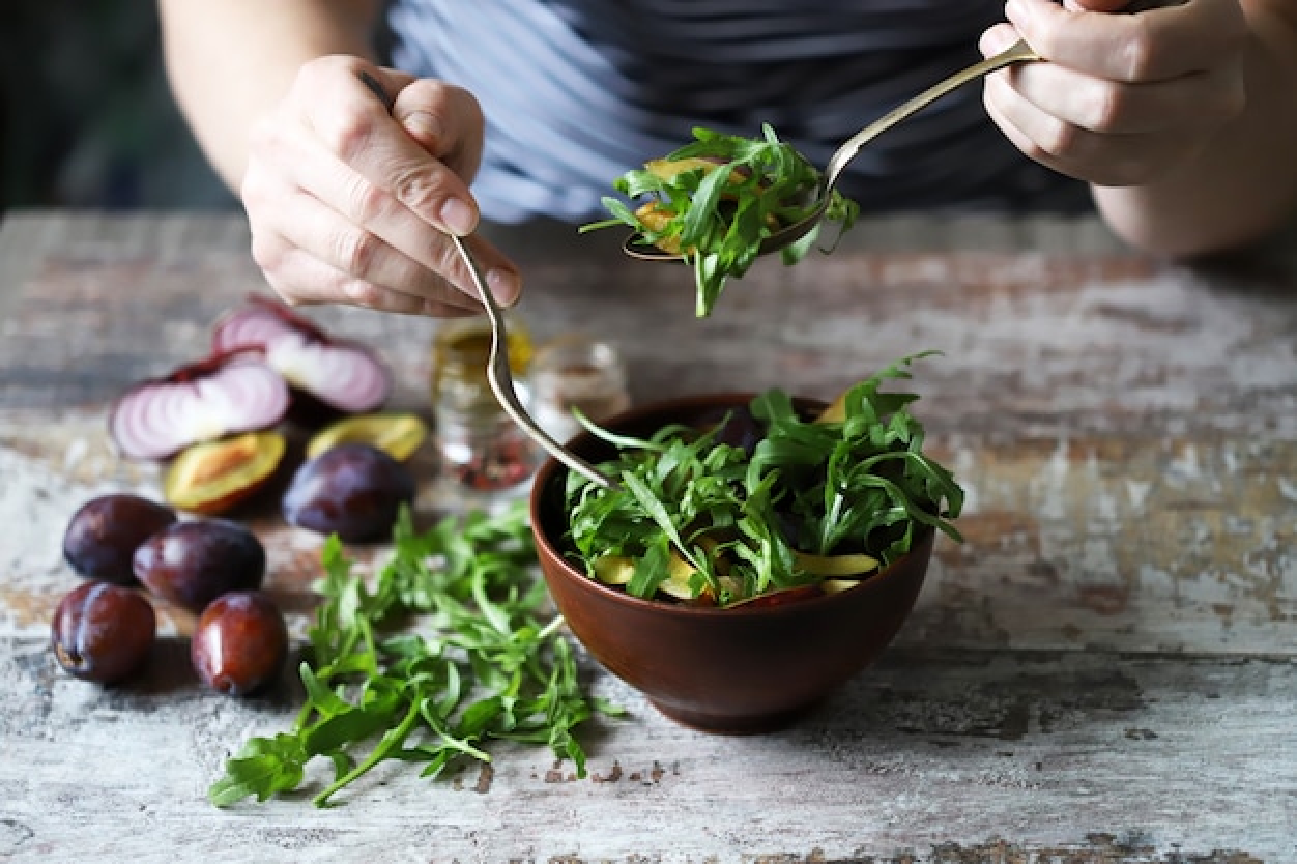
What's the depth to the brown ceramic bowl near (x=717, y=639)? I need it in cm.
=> 81.3 cm
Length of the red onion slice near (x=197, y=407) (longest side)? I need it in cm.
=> 7.9 cm
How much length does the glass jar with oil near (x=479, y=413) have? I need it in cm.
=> 7.9 cm
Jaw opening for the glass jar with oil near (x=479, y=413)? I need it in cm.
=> 4.0 cm
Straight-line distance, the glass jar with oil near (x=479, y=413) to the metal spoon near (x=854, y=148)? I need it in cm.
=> 25.9 cm
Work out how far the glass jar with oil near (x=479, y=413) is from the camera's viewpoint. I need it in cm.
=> 103.3 cm
